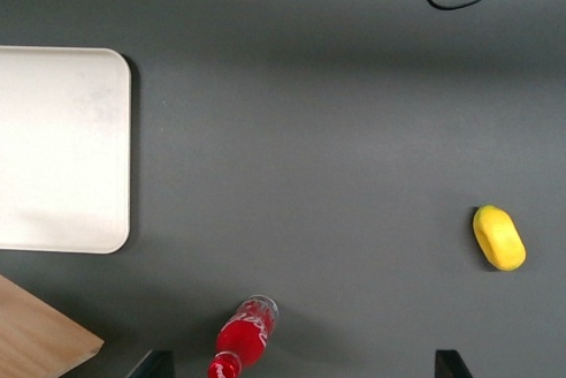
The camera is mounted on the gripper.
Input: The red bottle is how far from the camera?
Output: That's 46.4 centimetres.
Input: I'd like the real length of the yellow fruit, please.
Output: Around 8.8 centimetres, longest side.
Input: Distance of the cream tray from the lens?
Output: Somewhere near 59.6 centimetres.
